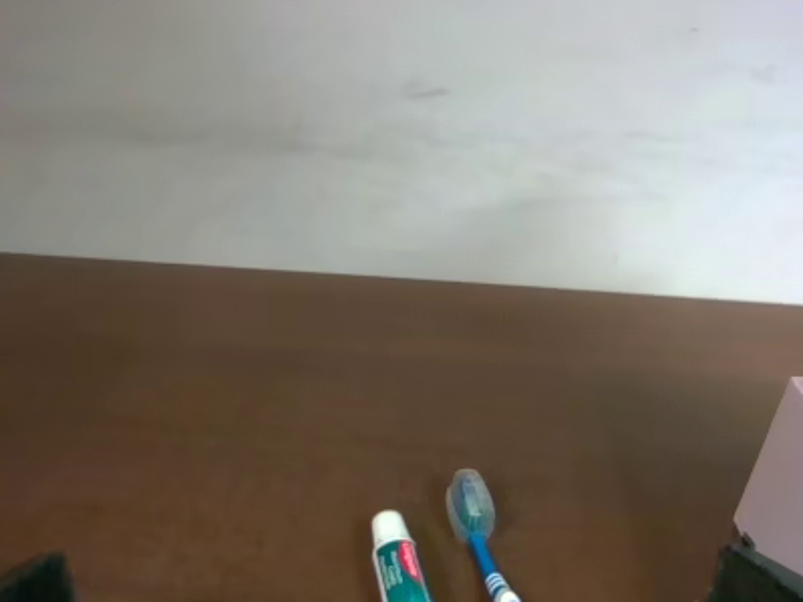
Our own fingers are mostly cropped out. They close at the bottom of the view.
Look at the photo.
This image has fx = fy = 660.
Q1. my fingertips and the white cap: how far apart? Measure in cm.
A1. Approximately 22 cm.

Q2. Where does the toothbrush at column 469, row 506 sit, left or right, with respect to the gripper?
A2. Right.

Q3. Along the gripper's pointing direction, how far is the fingertip plane from the toothbrush at column 469, row 506? Measure in cm.
A3. Approximately 19 cm.

